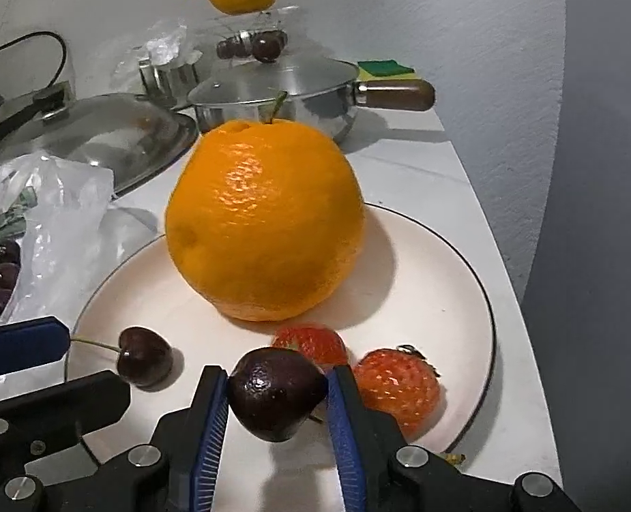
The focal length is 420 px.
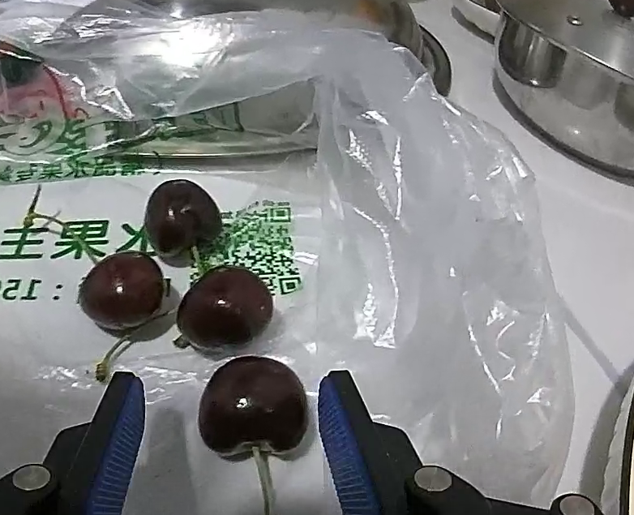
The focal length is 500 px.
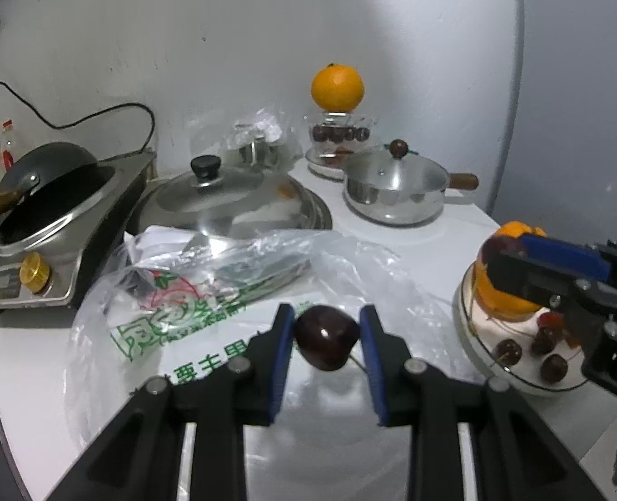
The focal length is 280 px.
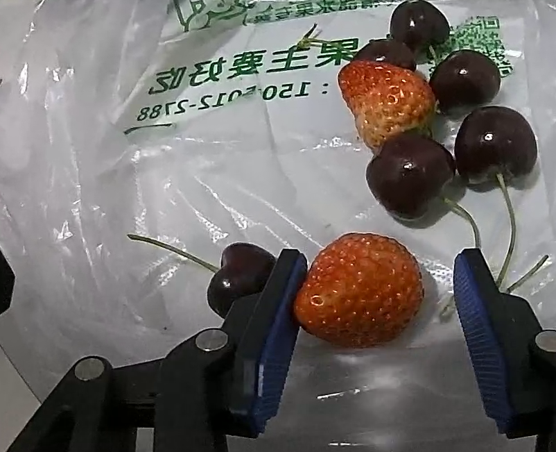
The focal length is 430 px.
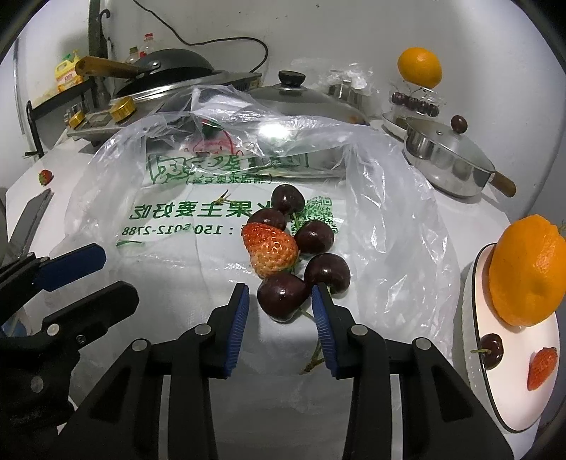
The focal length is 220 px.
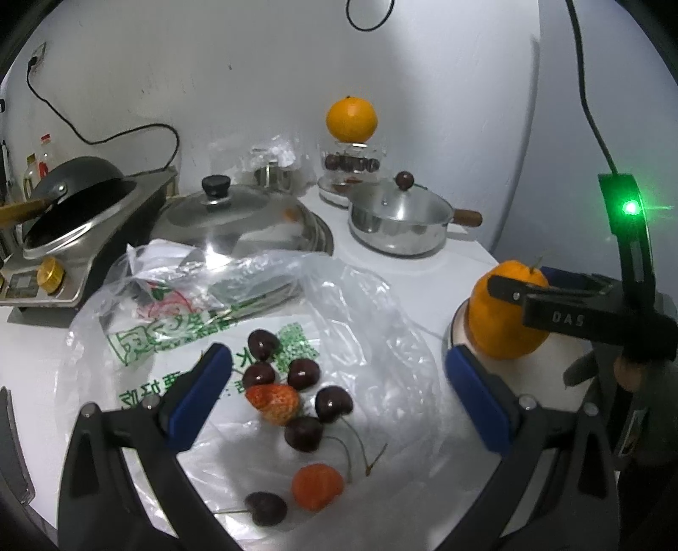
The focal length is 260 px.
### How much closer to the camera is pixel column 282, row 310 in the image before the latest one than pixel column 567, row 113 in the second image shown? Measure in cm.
13.6 cm

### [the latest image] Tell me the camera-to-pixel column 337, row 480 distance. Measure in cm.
About 12.1 cm

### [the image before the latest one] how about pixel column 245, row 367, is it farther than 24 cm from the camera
Nope

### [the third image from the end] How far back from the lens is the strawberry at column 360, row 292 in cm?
About 10.3 cm

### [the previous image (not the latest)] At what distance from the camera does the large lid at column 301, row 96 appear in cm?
About 27.8 cm

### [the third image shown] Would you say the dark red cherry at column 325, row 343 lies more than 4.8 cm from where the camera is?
Yep

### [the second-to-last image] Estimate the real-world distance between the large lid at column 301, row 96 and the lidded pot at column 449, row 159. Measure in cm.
About 22.8 cm

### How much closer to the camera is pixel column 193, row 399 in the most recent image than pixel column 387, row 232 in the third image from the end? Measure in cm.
7.2 cm

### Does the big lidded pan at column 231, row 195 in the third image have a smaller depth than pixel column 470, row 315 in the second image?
Nope

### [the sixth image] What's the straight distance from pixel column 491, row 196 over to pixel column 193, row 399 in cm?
About 88.4 cm

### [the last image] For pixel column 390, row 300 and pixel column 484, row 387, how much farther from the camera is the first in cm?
About 14.0 cm

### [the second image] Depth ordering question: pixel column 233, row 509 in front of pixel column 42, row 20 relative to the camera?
Yep

